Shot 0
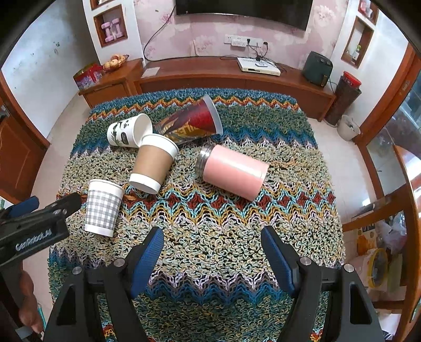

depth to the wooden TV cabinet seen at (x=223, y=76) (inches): 39.5
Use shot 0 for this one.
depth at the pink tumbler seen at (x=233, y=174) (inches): 9.3
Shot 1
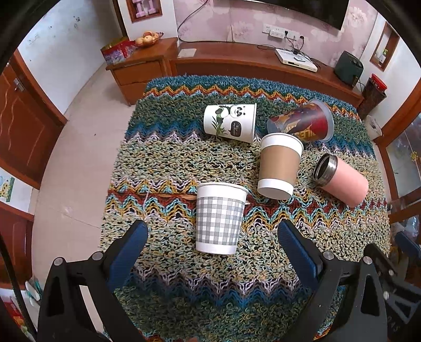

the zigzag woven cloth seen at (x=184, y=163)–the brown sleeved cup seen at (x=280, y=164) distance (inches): 6.2
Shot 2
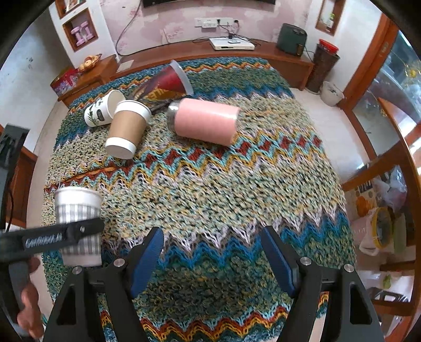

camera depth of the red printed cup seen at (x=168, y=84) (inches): 9.6
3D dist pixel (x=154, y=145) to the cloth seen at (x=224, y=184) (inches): 5.5
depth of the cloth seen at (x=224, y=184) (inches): 9.5
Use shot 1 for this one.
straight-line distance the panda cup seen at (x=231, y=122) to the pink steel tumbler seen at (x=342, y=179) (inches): 8.2
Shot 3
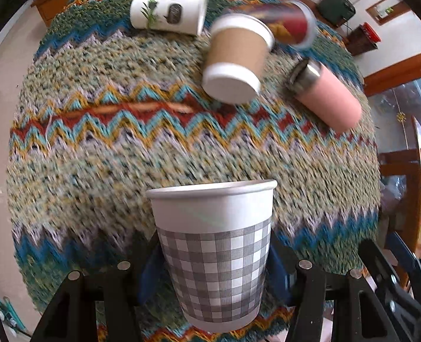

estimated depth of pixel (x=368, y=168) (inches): 10.4
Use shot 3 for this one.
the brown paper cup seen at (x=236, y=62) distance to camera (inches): 5.4
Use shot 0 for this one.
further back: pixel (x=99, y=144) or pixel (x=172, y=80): pixel (x=172, y=80)
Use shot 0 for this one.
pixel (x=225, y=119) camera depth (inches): 14.0
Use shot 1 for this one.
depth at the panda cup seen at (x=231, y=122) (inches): 9.7
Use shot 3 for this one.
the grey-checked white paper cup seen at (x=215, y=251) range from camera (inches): 2.7
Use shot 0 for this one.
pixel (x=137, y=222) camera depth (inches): 10.2
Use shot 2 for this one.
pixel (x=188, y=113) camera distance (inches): 8.6
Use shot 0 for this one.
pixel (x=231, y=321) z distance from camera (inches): 7.5
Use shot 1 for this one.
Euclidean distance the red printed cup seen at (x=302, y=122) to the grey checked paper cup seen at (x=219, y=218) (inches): 8.3
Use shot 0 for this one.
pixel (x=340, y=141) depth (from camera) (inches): 49.2
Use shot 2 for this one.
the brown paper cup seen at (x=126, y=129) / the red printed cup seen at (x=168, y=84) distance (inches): 4.5
